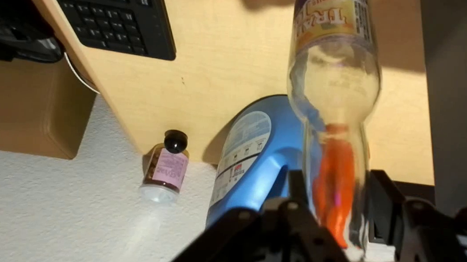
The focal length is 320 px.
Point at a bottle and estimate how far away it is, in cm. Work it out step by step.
Pixel: (164, 176)
Endpoints: (155, 201), (179, 131)
Apparent size = sqrt((179 - 155)**2 + (201 - 131)**2) = 74 px
Real size ~ 16.7 cm
Distance from the camera = focal length * real size / apparent size = 320 * 16.7 / 74 = 72.2 cm
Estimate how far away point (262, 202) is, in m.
0.487
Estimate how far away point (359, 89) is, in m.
0.181
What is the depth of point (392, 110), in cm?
55.8
